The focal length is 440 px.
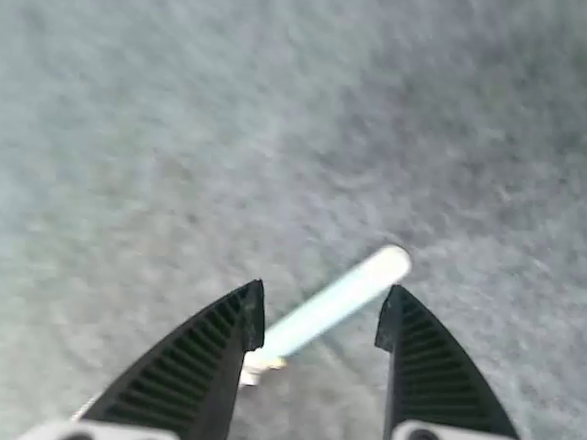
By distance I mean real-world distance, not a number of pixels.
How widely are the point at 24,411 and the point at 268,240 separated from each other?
0.198 meters

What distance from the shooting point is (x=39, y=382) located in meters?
0.247

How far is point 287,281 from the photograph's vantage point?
175 mm

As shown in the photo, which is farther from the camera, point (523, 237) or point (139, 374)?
point (523, 237)

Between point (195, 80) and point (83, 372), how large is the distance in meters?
0.161

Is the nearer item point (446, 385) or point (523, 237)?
point (446, 385)

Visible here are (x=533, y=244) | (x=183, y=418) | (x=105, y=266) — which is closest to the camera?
(x=183, y=418)

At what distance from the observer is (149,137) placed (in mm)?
196

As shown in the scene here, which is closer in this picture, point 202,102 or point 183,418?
point 183,418

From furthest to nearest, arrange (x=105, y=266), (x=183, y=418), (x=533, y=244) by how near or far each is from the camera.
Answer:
1. (x=105, y=266)
2. (x=533, y=244)
3. (x=183, y=418)

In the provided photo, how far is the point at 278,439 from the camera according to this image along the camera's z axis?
0.600 ft

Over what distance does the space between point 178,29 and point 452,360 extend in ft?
0.542

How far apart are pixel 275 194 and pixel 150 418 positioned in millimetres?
105

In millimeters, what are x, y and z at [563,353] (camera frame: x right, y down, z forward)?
(86, 42, 138)

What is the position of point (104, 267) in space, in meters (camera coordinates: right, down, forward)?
(-0.093, 0.023, 0.216)

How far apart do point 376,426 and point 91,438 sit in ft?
0.396

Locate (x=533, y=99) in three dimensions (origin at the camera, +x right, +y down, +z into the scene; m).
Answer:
(0.074, -0.037, 0.135)

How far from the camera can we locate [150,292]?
20.5 cm

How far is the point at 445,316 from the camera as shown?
0.151 metres

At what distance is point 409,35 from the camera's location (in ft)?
0.483

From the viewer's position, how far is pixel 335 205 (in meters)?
0.163

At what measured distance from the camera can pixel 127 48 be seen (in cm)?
19.8

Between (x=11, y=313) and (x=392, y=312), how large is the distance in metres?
0.233
